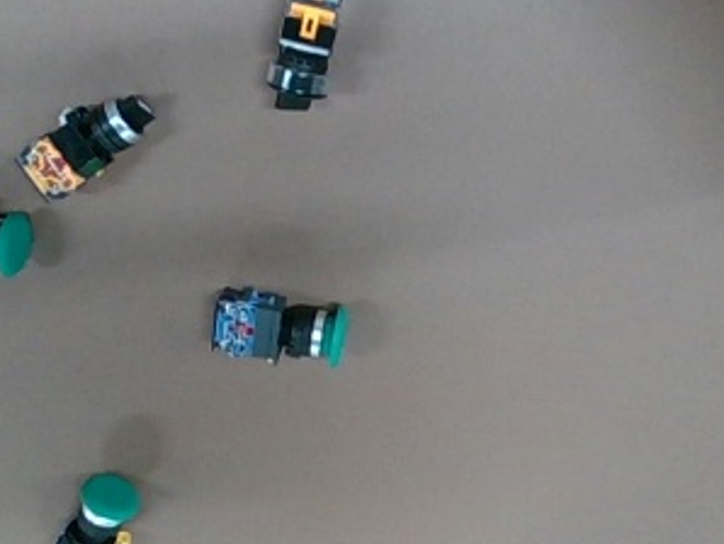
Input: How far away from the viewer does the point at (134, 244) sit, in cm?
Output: 57.7
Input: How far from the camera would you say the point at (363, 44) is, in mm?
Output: 532
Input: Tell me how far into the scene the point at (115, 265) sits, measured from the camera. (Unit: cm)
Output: 58.2
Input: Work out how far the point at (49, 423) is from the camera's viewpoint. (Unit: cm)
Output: 62.1
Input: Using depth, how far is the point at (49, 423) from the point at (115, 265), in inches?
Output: 4.8
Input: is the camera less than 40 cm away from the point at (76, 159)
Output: Nope.
